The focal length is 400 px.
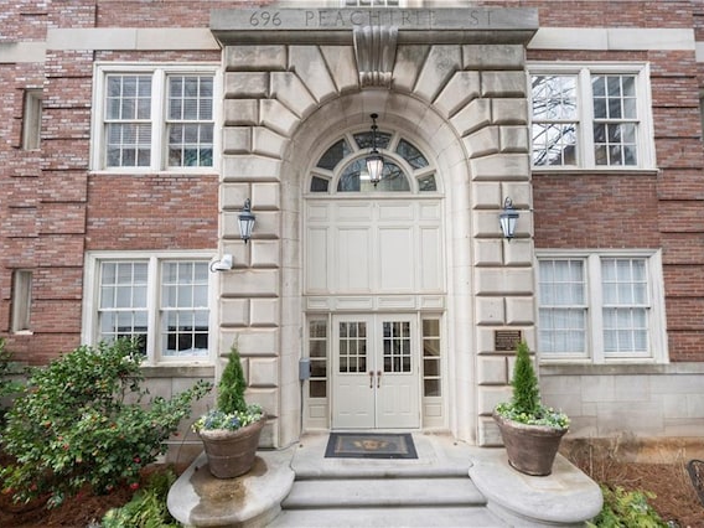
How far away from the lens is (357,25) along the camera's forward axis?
24.2 feet

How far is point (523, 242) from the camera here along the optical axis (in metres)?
7.33

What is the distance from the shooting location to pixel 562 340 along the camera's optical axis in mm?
8005

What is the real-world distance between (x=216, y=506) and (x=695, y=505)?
7.52m

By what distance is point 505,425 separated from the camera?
6.33m

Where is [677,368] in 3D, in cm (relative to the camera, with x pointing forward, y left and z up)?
(770, -642, -207)

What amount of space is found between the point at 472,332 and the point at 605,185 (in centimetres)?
417

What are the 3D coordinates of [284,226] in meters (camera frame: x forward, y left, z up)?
(7.61, 1.29, 0.72)

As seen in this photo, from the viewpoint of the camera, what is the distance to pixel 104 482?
597 cm

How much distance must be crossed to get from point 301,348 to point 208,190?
12.1ft

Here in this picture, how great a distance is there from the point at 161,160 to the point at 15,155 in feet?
12.0

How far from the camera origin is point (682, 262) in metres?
7.86

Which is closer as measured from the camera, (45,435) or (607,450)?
(45,435)

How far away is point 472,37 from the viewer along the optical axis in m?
7.45

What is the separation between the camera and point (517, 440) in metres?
6.15

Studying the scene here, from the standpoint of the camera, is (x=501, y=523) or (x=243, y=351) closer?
(x=501, y=523)

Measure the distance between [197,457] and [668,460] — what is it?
8791mm

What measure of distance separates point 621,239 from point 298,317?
6.73m

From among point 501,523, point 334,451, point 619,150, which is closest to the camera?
point 501,523

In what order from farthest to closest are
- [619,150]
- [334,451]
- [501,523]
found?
[619,150], [334,451], [501,523]

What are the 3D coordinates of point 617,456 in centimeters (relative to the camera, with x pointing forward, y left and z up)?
(751, -511, -370)

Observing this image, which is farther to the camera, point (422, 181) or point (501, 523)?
point (422, 181)

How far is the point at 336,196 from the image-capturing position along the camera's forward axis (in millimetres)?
8211
